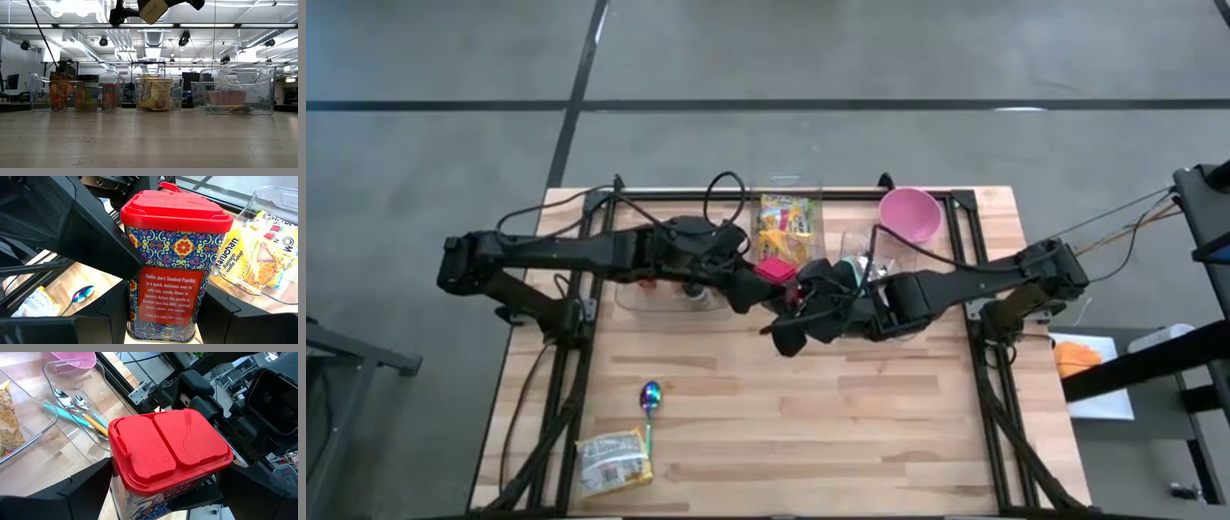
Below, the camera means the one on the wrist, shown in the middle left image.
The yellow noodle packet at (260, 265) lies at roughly 27 centimeters from the camera.
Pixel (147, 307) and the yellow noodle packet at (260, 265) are 28 centimeters apart.
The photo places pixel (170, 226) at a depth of 6 centimeters.
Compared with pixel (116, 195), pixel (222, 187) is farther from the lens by 167 centimeters.
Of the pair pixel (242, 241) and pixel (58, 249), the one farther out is pixel (242, 241).
